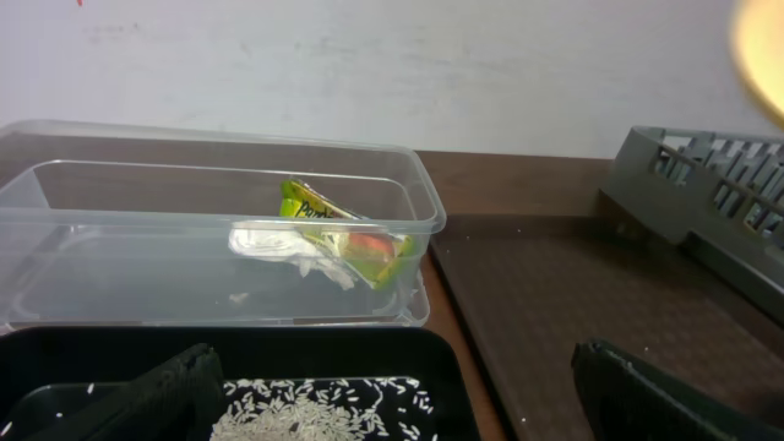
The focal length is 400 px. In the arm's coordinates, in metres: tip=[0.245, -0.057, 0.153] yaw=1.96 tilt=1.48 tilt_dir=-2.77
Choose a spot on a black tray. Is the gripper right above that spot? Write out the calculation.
Black tray: pixel (58, 360)
Going straight down, the gripper lands: below the picture
Gap right in the picture: about -0.178 m
Gap up in the picture: about 0.091 m
Picture right, in the arm's axes = (cos(yaw), sin(yaw)) = (cos(1.96), sin(1.96)) = (-0.379, 0.925)
Picture up, in the arm's axes = (-sin(yaw), cos(yaw)) = (-0.925, -0.379)
Move = gap right * picture right + gap up * picture up = -0.178 * (-0.379, 0.925) + 0.091 * (-0.925, -0.379) = (-0.017, -0.199) m
New position = tip + move = (0.245, -0.057) + (-0.017, -0.199) = (0.228, -0.256) m
Distance to move = sqrt((-0.017)^2 + (-0.199)^2) = 0.200 m
Lined up (within 0.02 m)? 0.200 >= 0.02, so no
